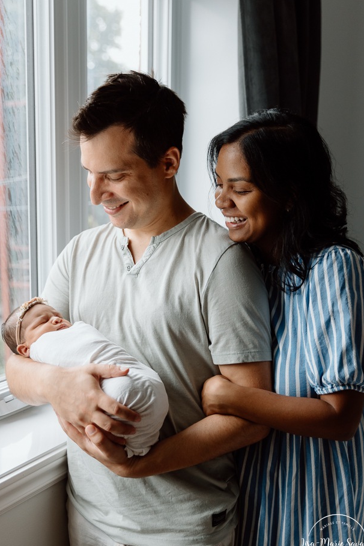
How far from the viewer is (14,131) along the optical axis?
1508mm

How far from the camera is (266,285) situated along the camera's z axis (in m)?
1.30

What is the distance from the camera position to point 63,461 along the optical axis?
54.5 inches

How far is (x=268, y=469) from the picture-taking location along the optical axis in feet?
4.11

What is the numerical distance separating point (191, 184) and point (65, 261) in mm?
847

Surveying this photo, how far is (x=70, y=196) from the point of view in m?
1.62

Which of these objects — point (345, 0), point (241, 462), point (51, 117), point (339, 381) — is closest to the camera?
point (339, 381)

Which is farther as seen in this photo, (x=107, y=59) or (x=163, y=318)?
(x=107, y=59)

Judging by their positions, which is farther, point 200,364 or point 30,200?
point 30,200

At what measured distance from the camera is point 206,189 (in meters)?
2.05

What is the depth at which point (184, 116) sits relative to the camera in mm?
1309

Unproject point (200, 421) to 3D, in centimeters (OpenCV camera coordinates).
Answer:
(4, 33, 116)

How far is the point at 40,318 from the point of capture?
1278 millimetres

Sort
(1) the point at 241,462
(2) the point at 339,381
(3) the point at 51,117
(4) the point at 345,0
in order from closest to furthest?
(2) the point at 339,381 < (1) the point at 241,462 < (3) the point at 51,117 < (4) the point at 345,0

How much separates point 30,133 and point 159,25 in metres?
0.76

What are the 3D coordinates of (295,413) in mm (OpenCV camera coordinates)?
(241, 298, 1115)

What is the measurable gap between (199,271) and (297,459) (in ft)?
1.64

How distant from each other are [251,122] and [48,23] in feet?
2.20

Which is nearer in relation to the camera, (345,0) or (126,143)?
(126,143)

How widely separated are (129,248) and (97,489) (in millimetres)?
588

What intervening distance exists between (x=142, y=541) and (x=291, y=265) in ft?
2.34

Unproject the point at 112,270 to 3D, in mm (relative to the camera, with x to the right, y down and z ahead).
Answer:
(-171, -6, 1297)

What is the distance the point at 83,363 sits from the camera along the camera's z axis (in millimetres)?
1128
